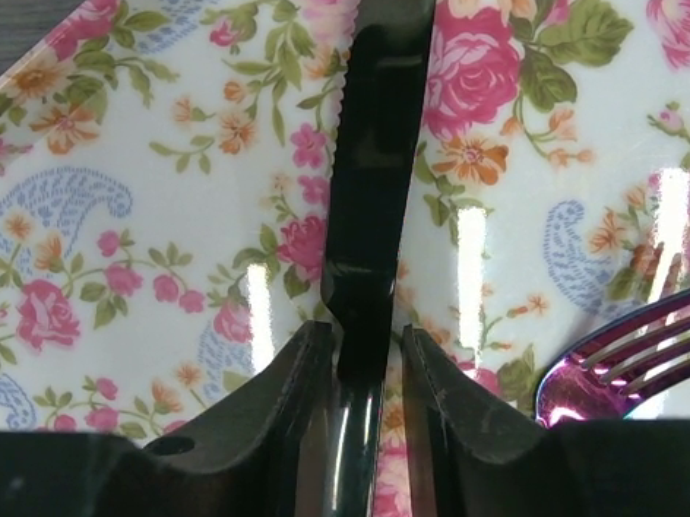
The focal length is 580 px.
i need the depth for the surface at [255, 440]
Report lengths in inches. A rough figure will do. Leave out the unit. 3
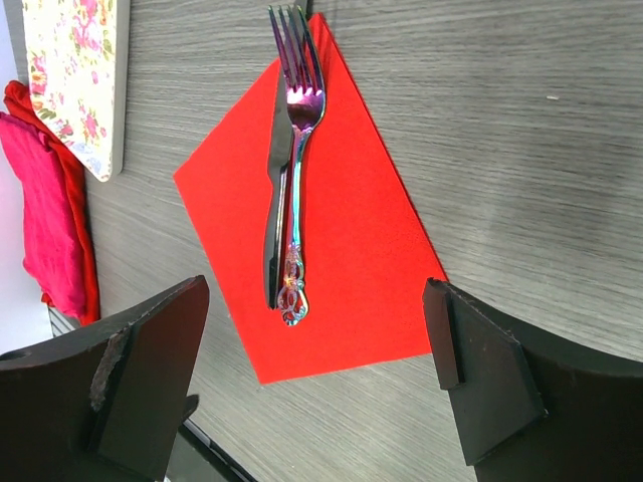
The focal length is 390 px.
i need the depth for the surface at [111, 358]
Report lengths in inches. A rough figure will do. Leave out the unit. 3
